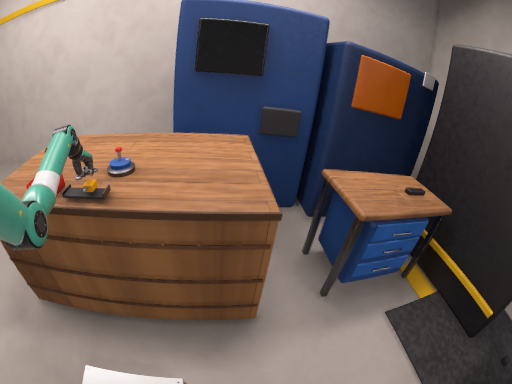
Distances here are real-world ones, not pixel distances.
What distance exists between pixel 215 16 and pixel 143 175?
1345mm

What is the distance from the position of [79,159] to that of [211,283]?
0.797m

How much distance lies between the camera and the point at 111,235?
0.819 meters

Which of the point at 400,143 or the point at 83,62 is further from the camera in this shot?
the point at 83,62

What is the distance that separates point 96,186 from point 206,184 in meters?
0.486

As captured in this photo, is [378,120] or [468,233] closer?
[468,233]

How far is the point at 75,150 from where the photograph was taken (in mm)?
599

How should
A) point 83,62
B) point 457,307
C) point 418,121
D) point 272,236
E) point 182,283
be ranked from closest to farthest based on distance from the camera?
point 272,236
point 182,283
point 457,307
point 418,121
point 83,62

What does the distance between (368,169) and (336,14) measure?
2365 mm

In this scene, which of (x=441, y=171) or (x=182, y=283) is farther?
(x=441, y=171)

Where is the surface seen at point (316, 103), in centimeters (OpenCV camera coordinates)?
(59.3, -86.7, 209.3)

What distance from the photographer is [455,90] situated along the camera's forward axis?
4.323 feet

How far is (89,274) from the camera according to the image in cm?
90.7

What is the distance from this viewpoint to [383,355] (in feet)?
3.516

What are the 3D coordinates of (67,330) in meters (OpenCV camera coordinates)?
(-1.191, 0.875, 0.918)

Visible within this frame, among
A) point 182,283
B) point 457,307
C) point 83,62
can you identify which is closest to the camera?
point 182,283

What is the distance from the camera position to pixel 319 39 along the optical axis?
159.3cm

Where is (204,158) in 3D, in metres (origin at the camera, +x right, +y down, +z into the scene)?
(-0.286, -0.186, 1.249)

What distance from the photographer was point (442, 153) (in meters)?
1.560

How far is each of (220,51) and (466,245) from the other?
98.21 inches

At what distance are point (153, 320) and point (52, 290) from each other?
70.2 cm

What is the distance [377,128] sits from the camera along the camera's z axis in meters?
1.917

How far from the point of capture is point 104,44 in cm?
222.0
